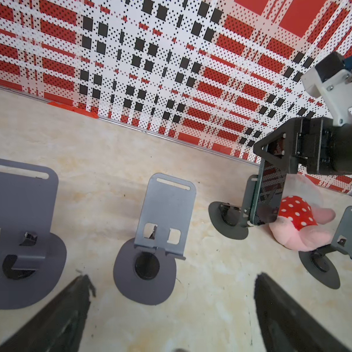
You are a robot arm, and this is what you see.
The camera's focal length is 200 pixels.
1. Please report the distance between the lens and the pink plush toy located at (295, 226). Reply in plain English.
From the viewpoint of this photo, the pink plush toy located at (295, 226) is 36.6 cm away.
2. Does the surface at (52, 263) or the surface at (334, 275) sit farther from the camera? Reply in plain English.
Comparing how far the surface at (52, 263) and the surface at (334, 275) are from the camera, the farther is the surface at (334, 275).
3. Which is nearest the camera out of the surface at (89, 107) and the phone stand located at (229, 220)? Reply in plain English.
In the comparison between the surface at (89, 107) and the phone stand located at (229, 220), the closer to the camera is the phone stand located at (229, 220).
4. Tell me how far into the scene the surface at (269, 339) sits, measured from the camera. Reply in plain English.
The estimated depth of the surface at (269, 339) from the camera is 8.3 cm.
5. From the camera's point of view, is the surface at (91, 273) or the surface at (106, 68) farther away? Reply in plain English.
Given the surface at (106, 68) and the surface at (91, 273), the farther one from the lens is the surface at (106, 68).
